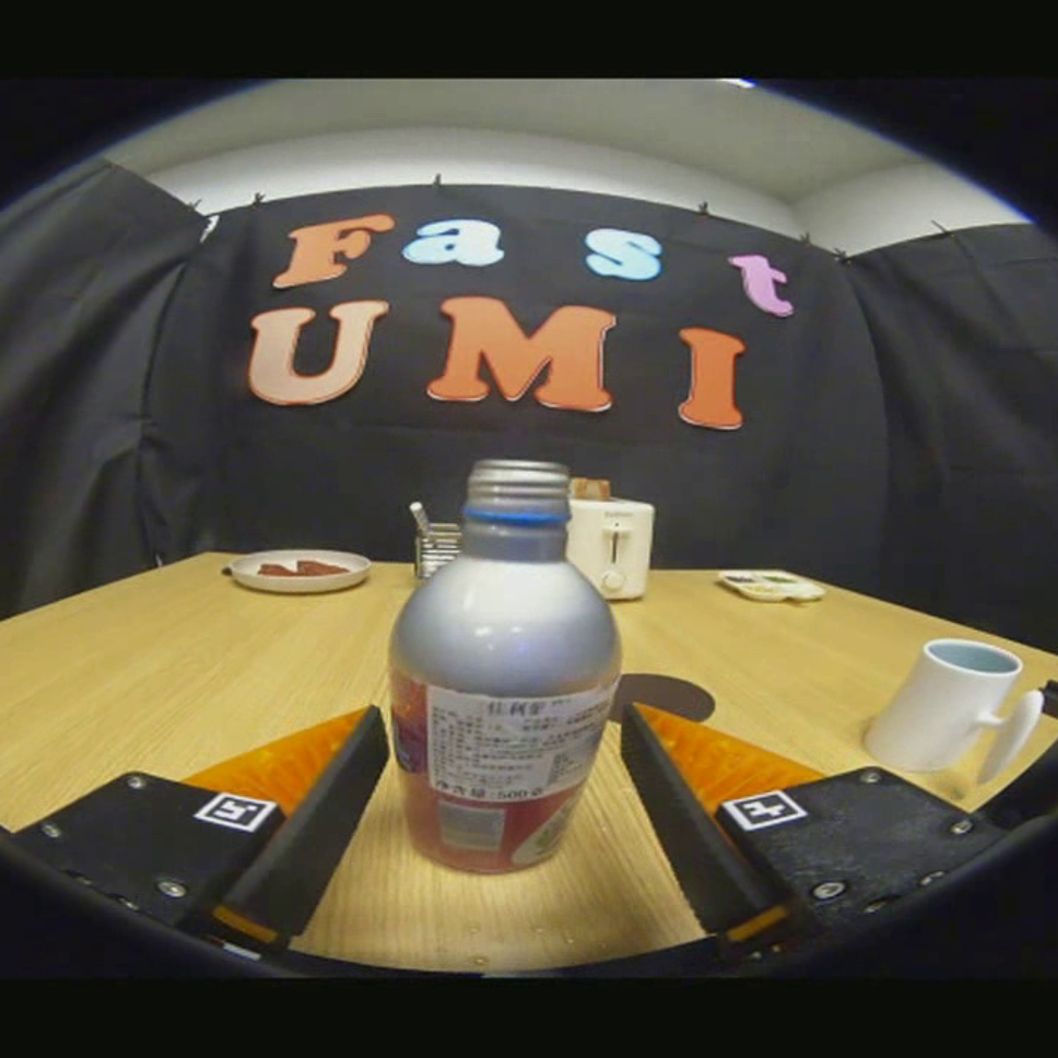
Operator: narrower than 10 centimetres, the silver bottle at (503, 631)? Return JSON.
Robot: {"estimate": true}
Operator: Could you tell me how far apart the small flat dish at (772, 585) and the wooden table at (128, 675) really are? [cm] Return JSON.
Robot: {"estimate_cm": 87.6}
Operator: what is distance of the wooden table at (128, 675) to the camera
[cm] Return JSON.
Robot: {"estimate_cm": 29.0}
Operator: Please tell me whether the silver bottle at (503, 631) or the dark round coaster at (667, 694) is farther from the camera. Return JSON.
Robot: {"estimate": "dark round coaster"}
